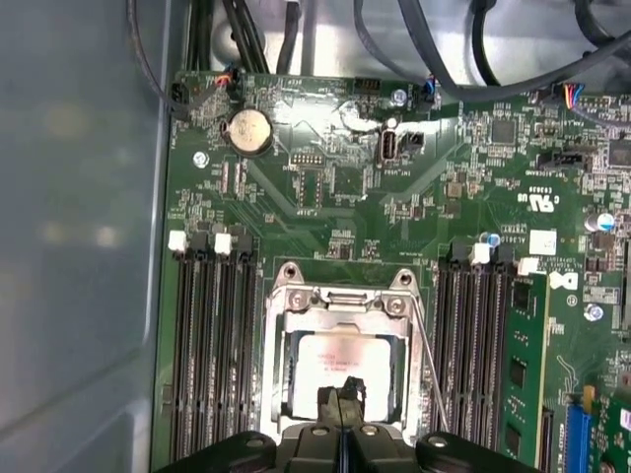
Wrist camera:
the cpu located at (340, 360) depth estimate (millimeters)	183
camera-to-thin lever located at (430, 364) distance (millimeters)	189
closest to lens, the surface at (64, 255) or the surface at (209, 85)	surface at (64, 255)
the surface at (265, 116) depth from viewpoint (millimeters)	187
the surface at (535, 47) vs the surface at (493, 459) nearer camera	surface at (493, 459)
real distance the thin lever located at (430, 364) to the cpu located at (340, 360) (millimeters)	44
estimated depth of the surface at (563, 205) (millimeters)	192
